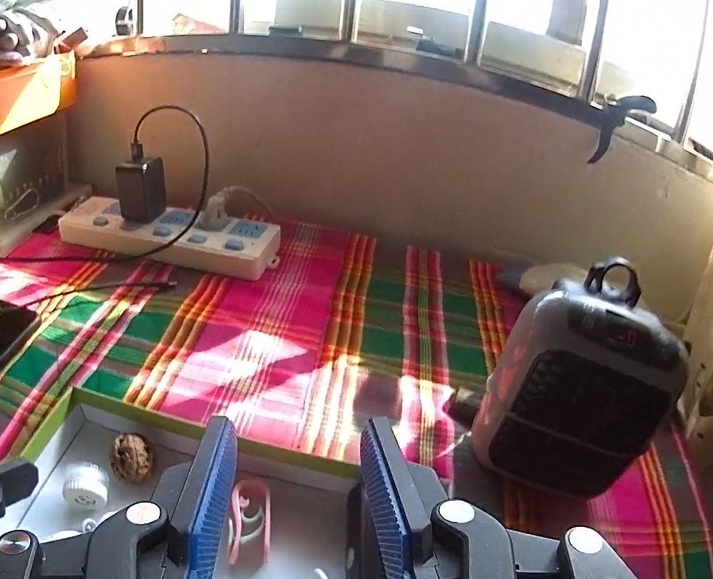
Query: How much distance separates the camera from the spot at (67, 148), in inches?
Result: Its depth is about 19.9 inches.
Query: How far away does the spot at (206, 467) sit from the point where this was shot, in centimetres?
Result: Its depth is about 8.8 centimetres.
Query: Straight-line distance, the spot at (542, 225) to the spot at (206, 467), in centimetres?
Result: It comes to 48.7 centimetres.
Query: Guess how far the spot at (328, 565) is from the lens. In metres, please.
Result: The depth is 0.204 metres.
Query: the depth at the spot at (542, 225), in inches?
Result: I'd estimate 19.1 inches.
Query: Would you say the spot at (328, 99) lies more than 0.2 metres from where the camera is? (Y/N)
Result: Y.
